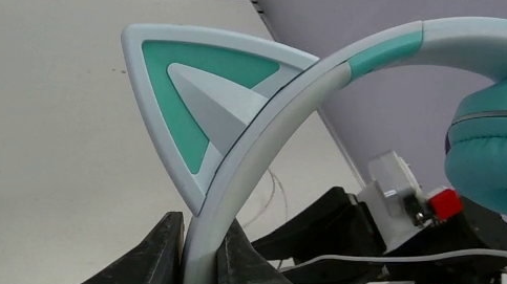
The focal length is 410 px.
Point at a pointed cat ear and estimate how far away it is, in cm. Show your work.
Pixel: (202, 80)
Edges: (123, 34), (245, 128)
Size in pixels = √((245 − 123)² + (128 − 34)²) = 154 px
True size ≈ 4.0 cm
Depth = focal length × true size / size in pixels = 410 × 4.0 / 154 = 10.6 cm
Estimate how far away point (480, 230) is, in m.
0.34
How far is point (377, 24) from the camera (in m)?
0.79
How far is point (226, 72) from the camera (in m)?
0.11
